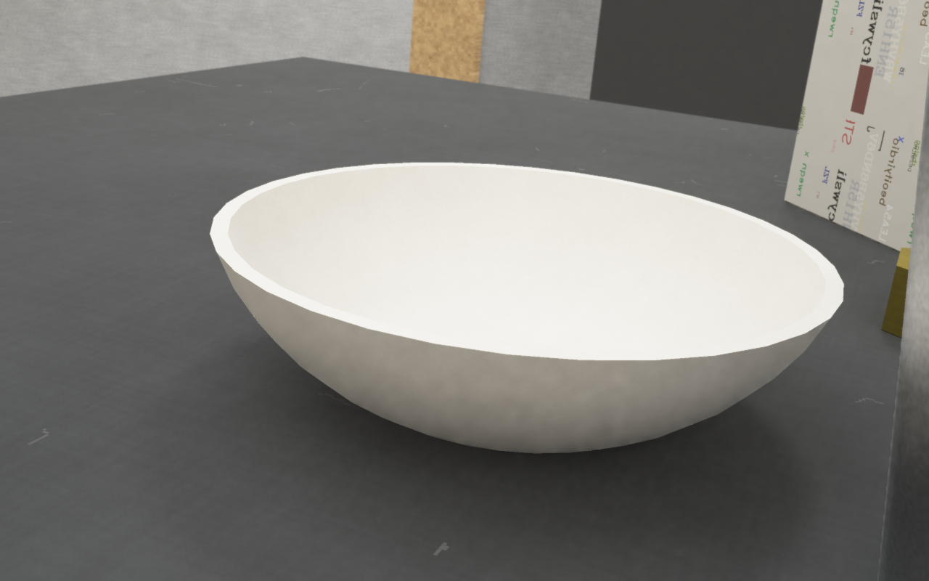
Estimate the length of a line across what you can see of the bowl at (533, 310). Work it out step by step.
True size ≈ 9.3 cm
Endpoints: (233, 286), (818, 333)
Size in pixels = √((818 - 233)² + (333 - 286)²) = 587 px
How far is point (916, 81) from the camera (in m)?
0.305
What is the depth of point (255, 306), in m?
0.159
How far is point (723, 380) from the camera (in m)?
0.147
